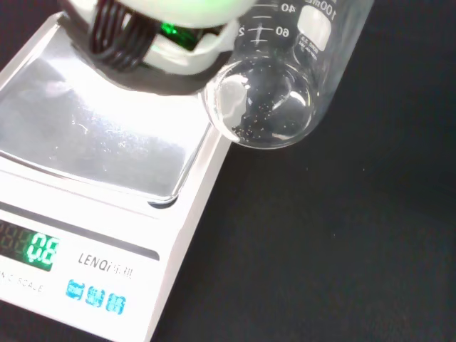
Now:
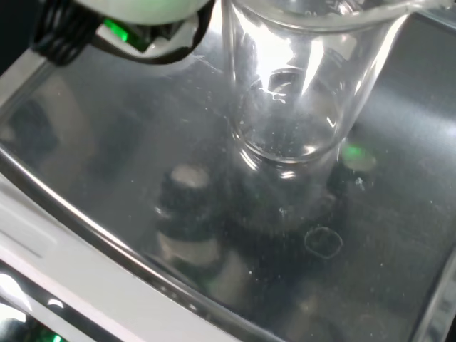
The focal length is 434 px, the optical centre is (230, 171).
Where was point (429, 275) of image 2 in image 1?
[187, 159]
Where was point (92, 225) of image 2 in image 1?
[26, 162]
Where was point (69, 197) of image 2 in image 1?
[13, 153]
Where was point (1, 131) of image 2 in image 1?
out of view
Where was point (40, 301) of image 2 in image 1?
[3, 209]
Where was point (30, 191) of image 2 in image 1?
out of view
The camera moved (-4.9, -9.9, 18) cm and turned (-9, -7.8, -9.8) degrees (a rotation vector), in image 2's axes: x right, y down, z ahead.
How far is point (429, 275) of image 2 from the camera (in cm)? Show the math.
Same point in image 1: (187, 159)
Lens distortion: small
Corrected for the turn = (187, 159) rotated by (9, 7.8, 9.8) degrees = (254, 88)
Disparity in y = 88 - 275 = -187 px
Pixels from centre = 88 - 171 = -83 px
Depth = (focal length · move down - pixels from centre · move ahead) / disparity = (434 · (-9.9) - (-83) · 18) / (-187) = (-4296.6 - (-1494)) / (-187) = -2802.6 / (-187) = 15.0 cm
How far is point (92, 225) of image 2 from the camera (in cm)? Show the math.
Same point in image 1: (26, 162)
Lens distortion: small
Corrected for the turn = (26, 162) rotated by (9, 7.8, 9.8) degrees = (101, 67)
Disparity in y = 67 - 225 = -158 px
Pixels from centre = 67 - 171 = -104 px
Depth = (focal length · move down - pixels from centre · move ahead) / disparity = (434 · (-9.9) - (-104) · 18) / (-158) = (-4296.6 - (-1872)) / (-158) = -2424.6 / (-158) = 15.3 cm
